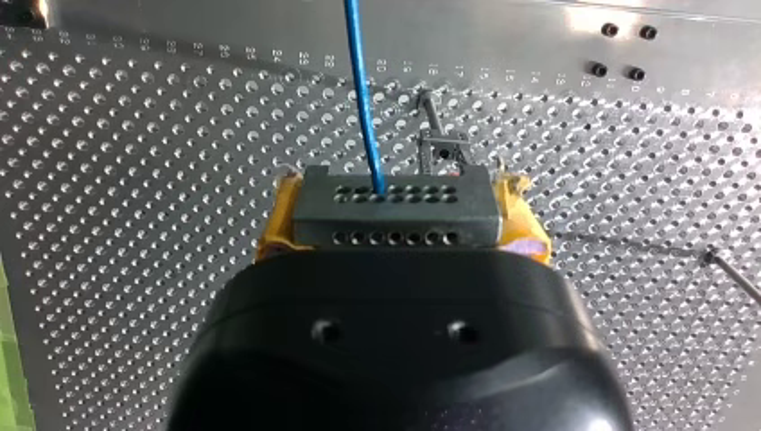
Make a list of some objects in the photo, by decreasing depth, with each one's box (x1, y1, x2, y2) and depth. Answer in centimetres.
- black metal rod: [707, 251, 761, 305], 49.3 cm
- black metal rod: [420, 90, 442, 131], 42.6 cm
- small black cylinder: [589, 63, 608, 77], 41.3 cm
- small black cylinder: [639, 25, 657, 40], 40.1 cm

